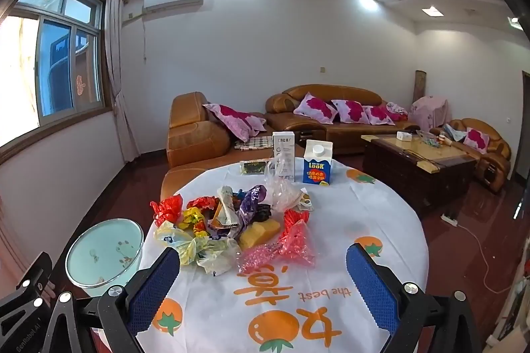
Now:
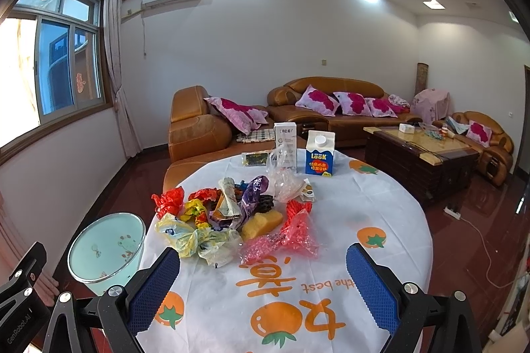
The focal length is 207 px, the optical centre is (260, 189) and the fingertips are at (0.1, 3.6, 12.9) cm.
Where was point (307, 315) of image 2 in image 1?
[303, 323]
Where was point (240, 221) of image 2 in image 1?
[238, 230]
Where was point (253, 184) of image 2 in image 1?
[251, 193]
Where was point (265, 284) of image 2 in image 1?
[262, 292]
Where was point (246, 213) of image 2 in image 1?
[244, 222]
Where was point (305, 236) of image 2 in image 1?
[302, 245]
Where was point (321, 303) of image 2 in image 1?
[318, 312]
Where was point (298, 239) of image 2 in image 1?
[295, 248]
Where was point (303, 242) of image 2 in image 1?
[301, 251]
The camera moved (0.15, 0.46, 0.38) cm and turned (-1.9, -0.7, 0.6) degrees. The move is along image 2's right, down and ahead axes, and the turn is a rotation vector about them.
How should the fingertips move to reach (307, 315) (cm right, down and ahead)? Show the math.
In image 1: (303, 323)
Lens distortion: too large to triangulate
Depth by eye ≈ 19.6 cm
Right of the camera ≈ 5.2 cm
Down from the camera ≈ 14.2 cm
Offset = (right, down, depth) - fingertips = (5.2, 14.2, 19.6) - (0.1, 3.6, 12.9) = (5.1, 10.6, 6.7) cm
Between the fingers? no
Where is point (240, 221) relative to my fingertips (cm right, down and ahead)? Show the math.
In image 1: (238, 230)
Lens distortion: small
With the camera's turn undone = (238, 230) rotated by (1.9, 0.7, -0.6) degrees = (241, 223)
Shift in y = 223 - 221 = 2 px, too small to triangulate
Depth by eye ≈ 34.0 cm
Right of the camera = (x - centre x) × depth / focal length = (240 - 260) × 34.0 / 207 = -3.3 cm
Down from the camera = (y - centre y) × depth / focal length = (221 - 189) × 34.0 / 207 = 5.3 cm
Offset = (right, down, depth) - fingertips = (-3.3, 5.3, 34.0) - (0.1, 3.6, 12.9) = (-3.4, 1.7, 21.1) cm
Between the fingers? no
